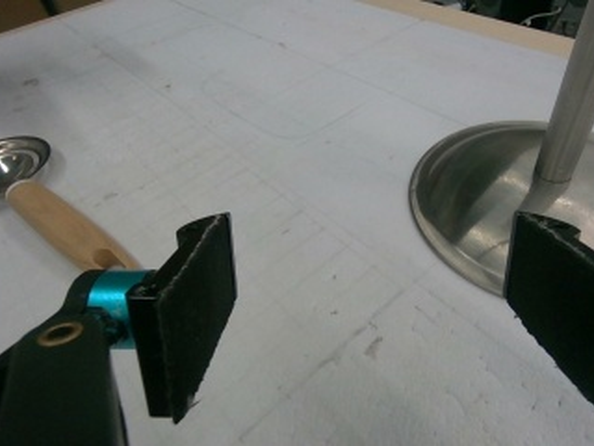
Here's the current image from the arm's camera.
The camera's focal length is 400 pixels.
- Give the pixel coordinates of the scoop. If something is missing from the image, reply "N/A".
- 25,192
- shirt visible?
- No.
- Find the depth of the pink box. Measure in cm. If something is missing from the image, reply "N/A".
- N/A
